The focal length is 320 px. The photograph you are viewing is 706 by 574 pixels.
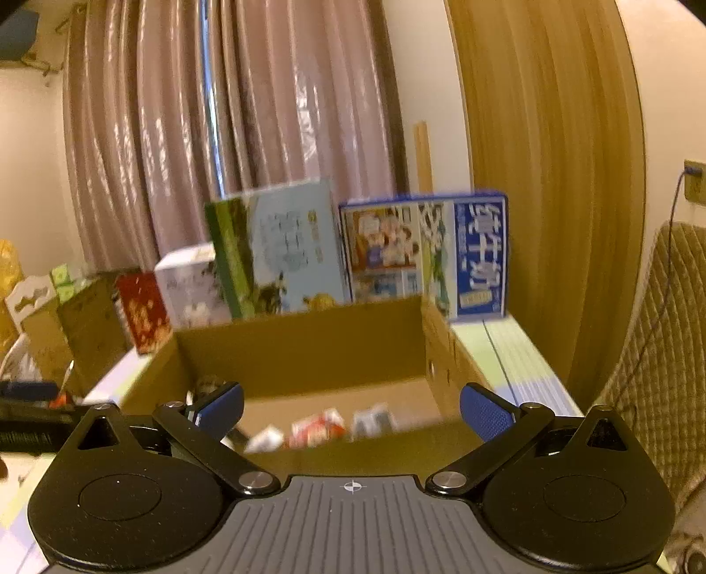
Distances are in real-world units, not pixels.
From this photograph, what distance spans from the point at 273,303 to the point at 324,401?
7.76 inches

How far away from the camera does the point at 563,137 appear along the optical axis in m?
0.515

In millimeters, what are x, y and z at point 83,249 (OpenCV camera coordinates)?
(-1583, -333, 1447)

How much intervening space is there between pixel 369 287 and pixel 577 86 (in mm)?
638

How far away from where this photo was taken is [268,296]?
0.542m

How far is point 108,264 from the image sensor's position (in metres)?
1.555

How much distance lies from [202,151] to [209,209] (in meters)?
1.083

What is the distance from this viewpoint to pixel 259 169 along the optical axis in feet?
4.367

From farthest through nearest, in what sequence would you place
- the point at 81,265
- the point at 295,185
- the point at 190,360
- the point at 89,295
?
the point at 81,265 > the point at 89,295 > the point at 295,185 > the point at 190,360

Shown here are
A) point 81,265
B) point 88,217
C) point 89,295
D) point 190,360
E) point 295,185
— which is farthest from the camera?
point 88,217

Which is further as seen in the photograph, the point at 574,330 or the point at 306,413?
the point at 574,330

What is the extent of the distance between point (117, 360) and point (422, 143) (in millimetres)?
1456

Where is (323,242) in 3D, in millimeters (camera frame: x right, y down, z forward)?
(-44, -98, 503)

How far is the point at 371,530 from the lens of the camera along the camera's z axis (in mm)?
45

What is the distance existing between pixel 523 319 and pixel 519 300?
0.051 metres

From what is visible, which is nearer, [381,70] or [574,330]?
[574,330]

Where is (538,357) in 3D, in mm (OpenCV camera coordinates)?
(289, 80, 449)

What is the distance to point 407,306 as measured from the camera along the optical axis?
40.3 centimetres

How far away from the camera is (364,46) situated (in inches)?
43.00

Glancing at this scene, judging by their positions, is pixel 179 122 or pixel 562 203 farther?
pixel 179 122

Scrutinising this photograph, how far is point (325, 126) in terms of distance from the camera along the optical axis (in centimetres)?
125.9

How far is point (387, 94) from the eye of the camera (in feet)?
3.903

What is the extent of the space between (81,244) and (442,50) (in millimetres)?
2013
